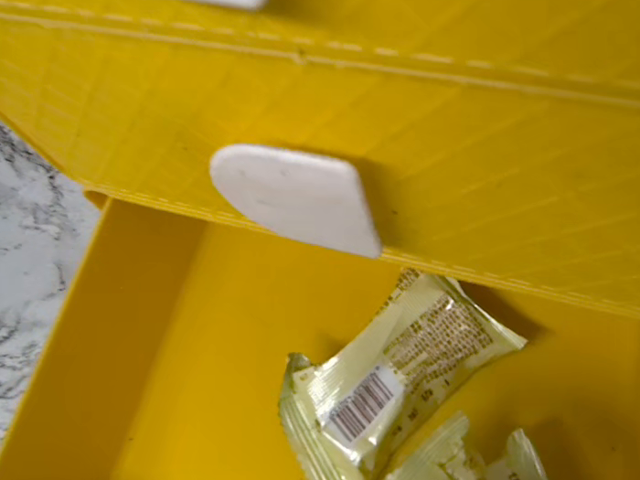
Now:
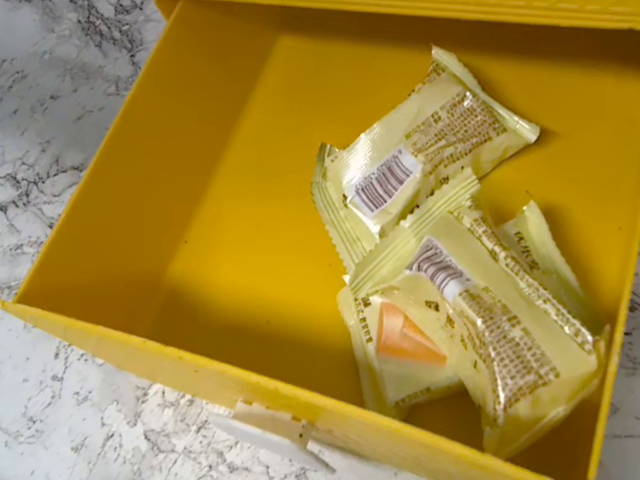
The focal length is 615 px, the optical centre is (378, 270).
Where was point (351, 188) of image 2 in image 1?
[325, 415]
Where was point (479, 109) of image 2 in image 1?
[462, 316]
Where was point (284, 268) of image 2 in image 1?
[248, 477]
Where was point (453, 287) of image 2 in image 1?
out of view
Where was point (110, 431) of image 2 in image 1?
out of view
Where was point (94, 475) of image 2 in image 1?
out of view
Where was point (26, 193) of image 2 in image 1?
out of view
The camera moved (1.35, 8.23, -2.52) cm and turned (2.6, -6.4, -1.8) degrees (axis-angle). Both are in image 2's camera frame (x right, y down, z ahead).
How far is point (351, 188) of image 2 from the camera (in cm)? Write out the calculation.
Match in image 1: (325, 415)
Lens distortion: small, but non-square pixels can throw off triangulation
Depth by eye: about 23.2 cm
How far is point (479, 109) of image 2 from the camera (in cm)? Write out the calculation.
Match in image 1: (462, 316)
Lens distortion: small, but non-square pixels can throw off triangulation
Depth by eye: about 23.4 cm
